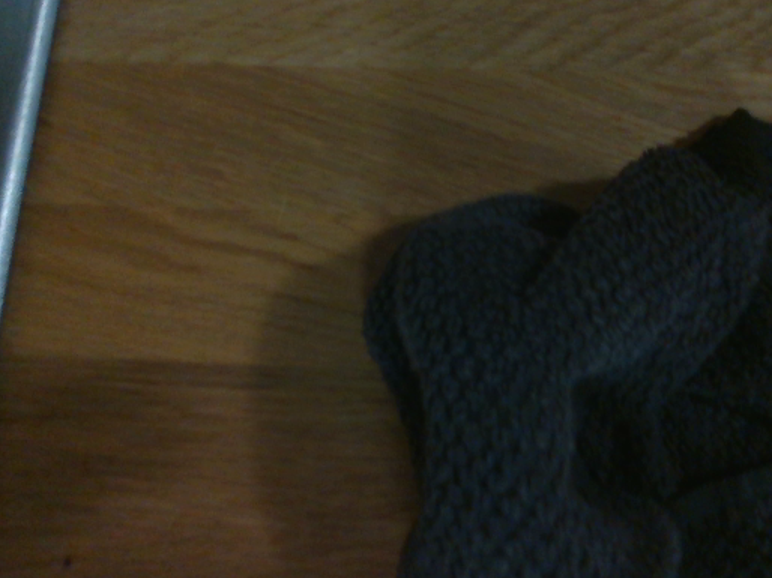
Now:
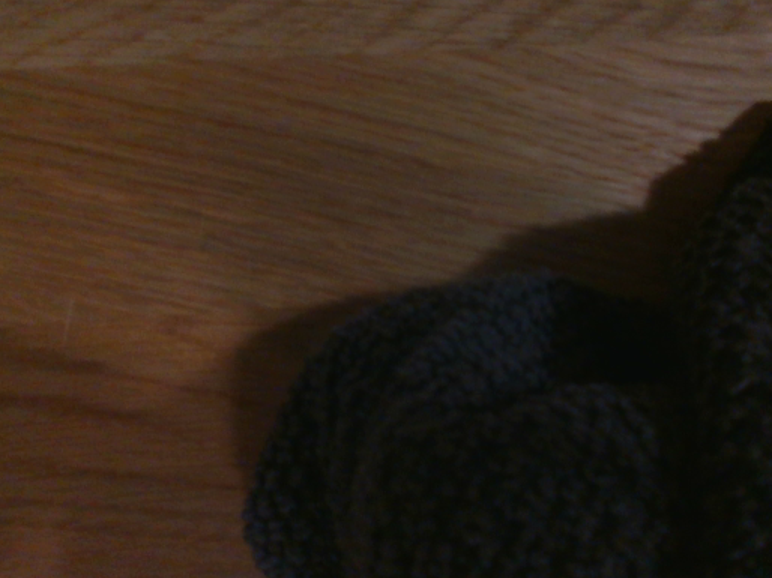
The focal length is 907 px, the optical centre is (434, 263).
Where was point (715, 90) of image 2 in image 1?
[688, 105]
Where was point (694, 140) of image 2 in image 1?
[671, 136]
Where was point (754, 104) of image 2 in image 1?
[714, 116]
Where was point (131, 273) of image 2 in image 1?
[319, 186]
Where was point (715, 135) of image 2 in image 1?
[685, 134]
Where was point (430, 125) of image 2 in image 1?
[502, 114]
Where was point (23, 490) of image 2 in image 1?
[248, 299]
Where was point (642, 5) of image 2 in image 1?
[646, 49]
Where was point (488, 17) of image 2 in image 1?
[547, 51]
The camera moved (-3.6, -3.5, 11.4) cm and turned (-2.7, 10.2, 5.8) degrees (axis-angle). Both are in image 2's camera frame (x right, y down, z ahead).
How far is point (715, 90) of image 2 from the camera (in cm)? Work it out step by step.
Match in image 1: (688, 105)
Lens distortion: small
Corrected for the turn = (688, 105) rotated by (2.7, -10.2, -5.8) degrees = (503, 50)
Shift in x = 503 - 715 = -212 px
Pixels from centre = 503 - 434 = 69 px
Depth = (focal length * move right - pixels from centre * move ahead) / shift = (907 * (-3.6) - 69 * 11.4) / (-212) = (-3265.2 - 786.6) / (-212) = -4051.8 / (-212) = 19.1 cm
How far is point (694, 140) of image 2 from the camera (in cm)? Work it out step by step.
Match in image 1: (671, 136)
Lens distortion: small
Corrected for the turn = (671, 136) rotated by (2.7, -10.2, -5.8) degrees = (490, 81)
Shift in x = 490 - 694 = -204 px
Pixels from centre = 490 - 434 = 56 px
Depth = (focal length * move right - pixels from centre * move ahead) / shift = (907 * (-3.6) - 56 * 11.4) / (-204) = (-3265.2 - 638.4) / (-204) = -3903.6 / (-204) = 19.1 cm
